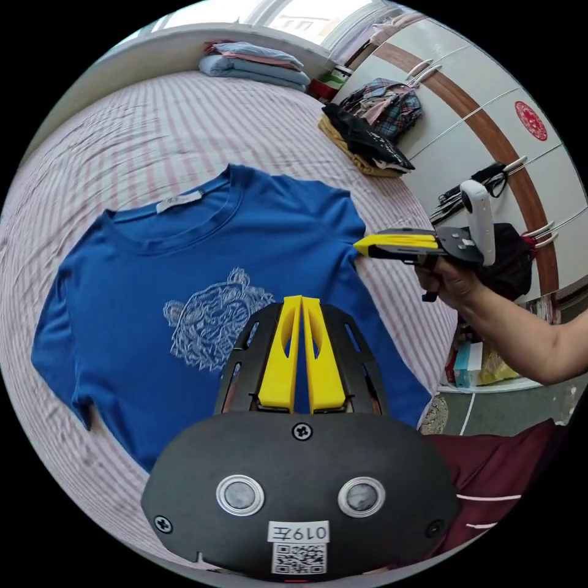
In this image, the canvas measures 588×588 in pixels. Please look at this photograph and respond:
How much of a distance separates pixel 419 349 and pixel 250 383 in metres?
0.500

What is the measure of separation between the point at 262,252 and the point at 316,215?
6.16 inches

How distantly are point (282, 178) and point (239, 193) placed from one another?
11.6 cm

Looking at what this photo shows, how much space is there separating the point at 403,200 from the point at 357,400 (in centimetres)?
79.8

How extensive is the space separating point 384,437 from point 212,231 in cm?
28.7

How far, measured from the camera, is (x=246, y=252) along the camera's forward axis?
24.6 cm

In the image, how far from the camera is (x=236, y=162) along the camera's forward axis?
0.289 m

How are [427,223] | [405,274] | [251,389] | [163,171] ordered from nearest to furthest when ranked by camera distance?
[251,389] → [163,171] → [405,274] → [427,223]

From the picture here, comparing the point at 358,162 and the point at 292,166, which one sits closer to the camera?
the point at 292,166

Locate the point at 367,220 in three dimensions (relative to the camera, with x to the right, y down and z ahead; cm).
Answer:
(19.0, -20.9, 41.2)

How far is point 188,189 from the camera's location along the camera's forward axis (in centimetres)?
24.4

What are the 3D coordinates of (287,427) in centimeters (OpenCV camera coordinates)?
(-0.3, 4.2, 4.7)

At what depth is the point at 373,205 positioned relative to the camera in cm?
45.4

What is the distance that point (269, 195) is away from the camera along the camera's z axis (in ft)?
0.956

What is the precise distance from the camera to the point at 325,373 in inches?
2.83

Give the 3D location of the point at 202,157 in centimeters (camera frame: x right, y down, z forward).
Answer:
(-20.5, -30.6, 26.7)

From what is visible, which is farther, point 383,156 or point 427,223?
point 427,223

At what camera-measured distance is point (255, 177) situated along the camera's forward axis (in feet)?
0.911

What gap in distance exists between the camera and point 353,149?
41.6 cm

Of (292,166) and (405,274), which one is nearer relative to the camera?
(292,166)

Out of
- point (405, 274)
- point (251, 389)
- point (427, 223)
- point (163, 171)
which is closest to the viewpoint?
point (251, 389)

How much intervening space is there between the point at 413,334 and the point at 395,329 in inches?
3.38

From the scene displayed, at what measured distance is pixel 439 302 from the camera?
1.588ft
